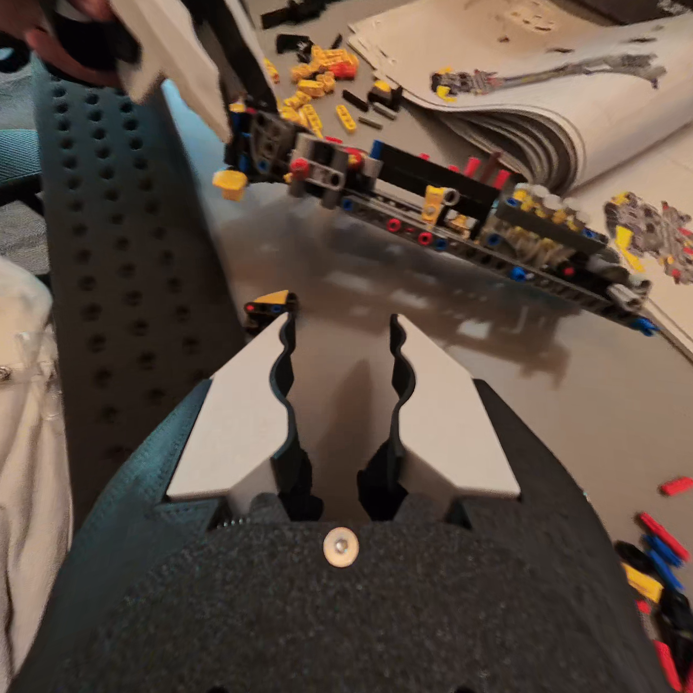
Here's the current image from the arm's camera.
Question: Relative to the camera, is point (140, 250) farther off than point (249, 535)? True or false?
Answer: True

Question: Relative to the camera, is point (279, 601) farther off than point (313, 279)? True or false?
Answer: False

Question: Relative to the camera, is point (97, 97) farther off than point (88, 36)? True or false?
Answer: True

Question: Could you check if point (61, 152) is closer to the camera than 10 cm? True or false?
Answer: False

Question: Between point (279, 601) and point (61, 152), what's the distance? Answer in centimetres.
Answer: 32.0

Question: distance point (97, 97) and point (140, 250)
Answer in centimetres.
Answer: 16.5

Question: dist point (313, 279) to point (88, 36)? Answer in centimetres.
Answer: 15.8

